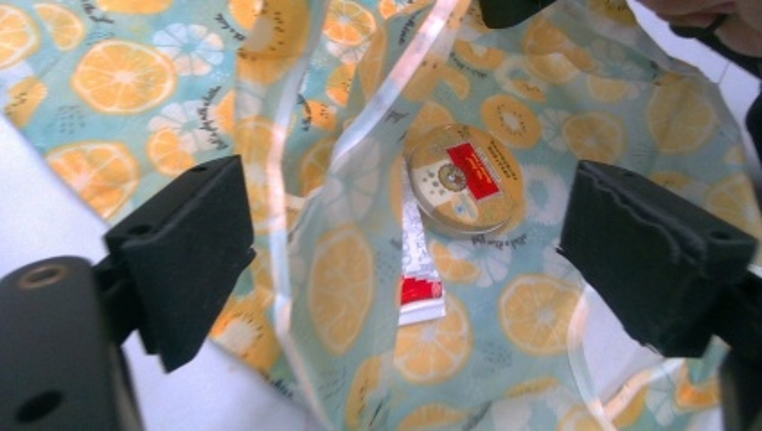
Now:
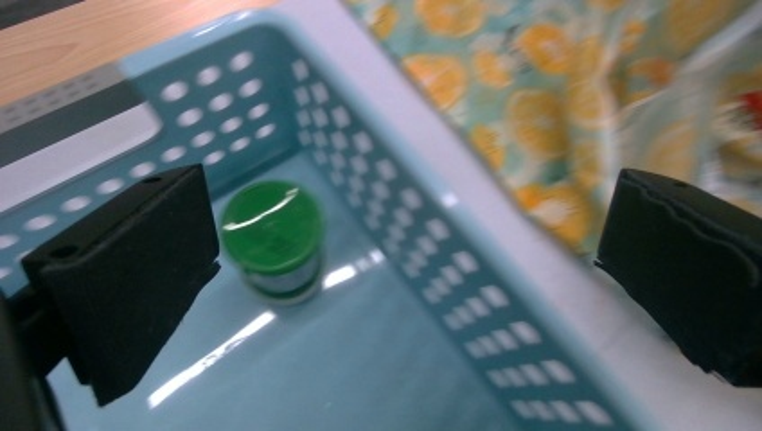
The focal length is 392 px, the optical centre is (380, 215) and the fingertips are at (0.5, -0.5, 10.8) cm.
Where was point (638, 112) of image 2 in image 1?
[304, 212]
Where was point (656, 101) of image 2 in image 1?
[314, 201]
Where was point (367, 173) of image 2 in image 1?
out of view
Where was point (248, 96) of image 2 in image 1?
out of view
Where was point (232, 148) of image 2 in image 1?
out of view
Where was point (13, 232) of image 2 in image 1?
out of view
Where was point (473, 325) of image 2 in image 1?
out of view
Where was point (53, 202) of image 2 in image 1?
out of view
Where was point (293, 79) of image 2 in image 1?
out of view
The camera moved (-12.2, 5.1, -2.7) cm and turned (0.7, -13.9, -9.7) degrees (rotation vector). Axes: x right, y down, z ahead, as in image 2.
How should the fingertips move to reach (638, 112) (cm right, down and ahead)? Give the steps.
Match in image 1: (304, 212)
Lens distortion: small
With the camera's turn undone = (304, 212) rotated by (-0.7, 13.9, 9.7) degrees = (401, 212)
Shift in x = 401 − 638 = -237 px
Pixels from centre = 401 − 380 = 21 px
Depth = (focal length × move right − pixels from centre × move ahead) ÷ shift = (392 × (-12.2) − 21 × (-2.7)) ÷ (-237) = (-4782.4 − (-56.7)) ÷ (-237) = -4725.7 ÷ (-237) = 19.9 cm
Right of the camera ≈ 13.3 cm
Down from the camera ≈ -5.3 cm
From the fingertips = (right, down, depth) − fingertips = (13.3, -5.3, 19.9) − (0.5, -0.5, 10.8) = (12.8, -4.8, 9.1) cm
If I closed now, would that point be between the fingertips? no
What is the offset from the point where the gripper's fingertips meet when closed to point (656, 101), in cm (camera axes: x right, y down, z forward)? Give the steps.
Match in image 1: (314, 201)
Lens distortion: small
With the camera's turn undone = (314, 201) rotated by (-0.7, 13.9, 9.7) degrees = (412, 203)
Shift in x = 412 − 656 = -244 px
Pixels from centre = 412 − 380 = 32 px
Depth = (focal length × move right − pixels from centre × move ahead) ÷ shift = (392 × (-12.2) − 32 × (-2.7)) ÷ (-244) = (-4782.4 − (-86.4)) ÷ (-244) = -4696 ÷ (-244) = 19.2 cm
Right of the camera ≈ 13.7 cm
Down from the camera ≈ -5.7 cm
From the fingertips = (right, down, depth) − fingertips = (13.7, -5.7, 19.2) − (0.5, -0.5, 10.8) = (13.2, -5.2, 8.4) cm
If I closed now, would that point be between the fingertips? no
